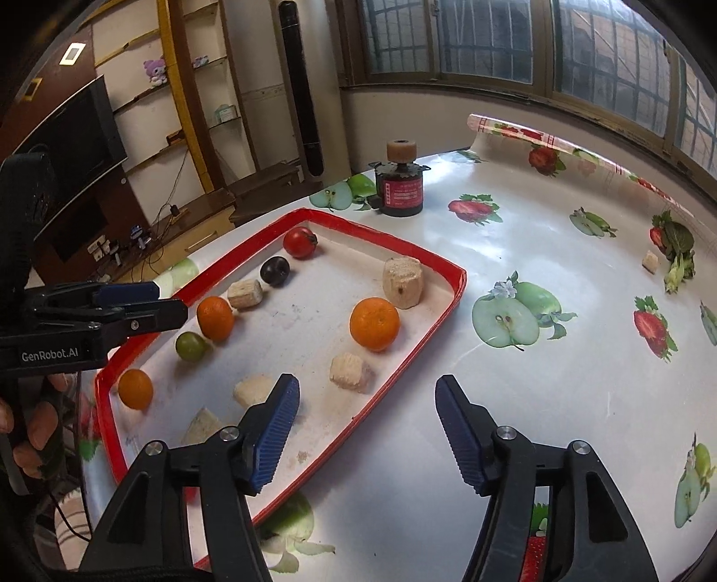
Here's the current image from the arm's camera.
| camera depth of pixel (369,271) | 25.1 cm. |
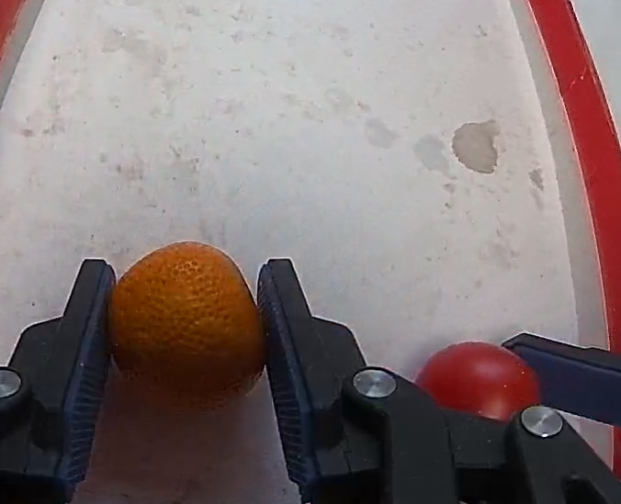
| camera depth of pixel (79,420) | 7.8 cm. |
